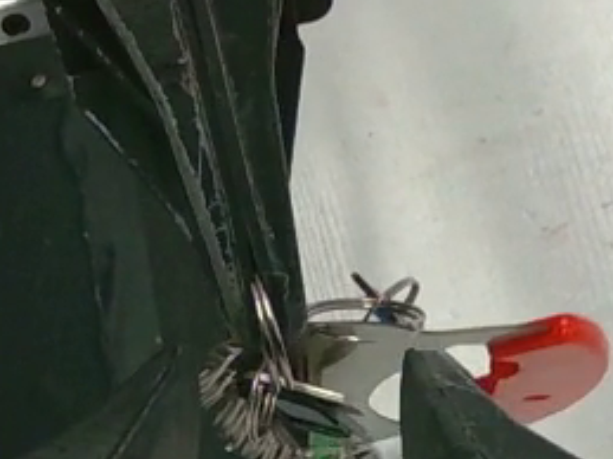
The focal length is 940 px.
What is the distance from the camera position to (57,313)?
0.455 meters

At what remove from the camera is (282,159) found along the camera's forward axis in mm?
150

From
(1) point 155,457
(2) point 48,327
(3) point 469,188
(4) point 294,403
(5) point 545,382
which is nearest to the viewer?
(1) point 155,457

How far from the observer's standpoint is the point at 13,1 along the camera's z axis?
195 mm

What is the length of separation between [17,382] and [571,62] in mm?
299

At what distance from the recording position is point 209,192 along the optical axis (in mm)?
150

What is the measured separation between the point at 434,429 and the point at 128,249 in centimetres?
35.9

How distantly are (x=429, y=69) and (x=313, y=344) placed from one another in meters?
0.288

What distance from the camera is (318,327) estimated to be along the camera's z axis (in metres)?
0.161

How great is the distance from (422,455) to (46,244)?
1.244ft

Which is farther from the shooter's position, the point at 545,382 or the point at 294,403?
the point at 545,382

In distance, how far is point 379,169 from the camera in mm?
424

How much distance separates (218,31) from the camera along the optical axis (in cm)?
14.7

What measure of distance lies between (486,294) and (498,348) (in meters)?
0.215

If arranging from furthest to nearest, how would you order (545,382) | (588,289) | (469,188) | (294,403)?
(469,188) > (588,289) > (545,382) > (294,403)

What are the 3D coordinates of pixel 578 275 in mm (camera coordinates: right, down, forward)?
(113, 19, 385)

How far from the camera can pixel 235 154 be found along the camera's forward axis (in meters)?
0.149

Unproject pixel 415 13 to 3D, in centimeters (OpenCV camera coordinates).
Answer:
(5.1, -10.1, 43.8)

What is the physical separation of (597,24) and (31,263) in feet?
0.956

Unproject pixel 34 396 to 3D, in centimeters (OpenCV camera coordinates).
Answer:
(-13.1, 8.1, 44.8)

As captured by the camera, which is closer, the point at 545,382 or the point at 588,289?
the point at 545,382

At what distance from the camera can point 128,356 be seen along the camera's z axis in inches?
17.25
